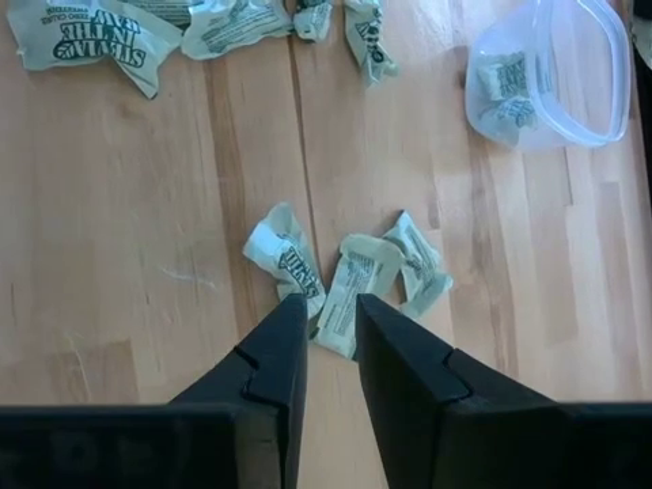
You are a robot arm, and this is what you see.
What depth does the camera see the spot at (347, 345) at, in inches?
It's about 8.4 in away.
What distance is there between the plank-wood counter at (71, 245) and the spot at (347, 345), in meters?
~0.128 m
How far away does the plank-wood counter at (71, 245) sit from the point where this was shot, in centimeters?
About 15.5 cm.
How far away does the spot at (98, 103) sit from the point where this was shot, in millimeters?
The camera is 162 mm from the spot at (98, 103).
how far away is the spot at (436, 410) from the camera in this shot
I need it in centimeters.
6.2 cm from the camera.
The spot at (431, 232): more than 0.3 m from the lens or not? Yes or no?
no
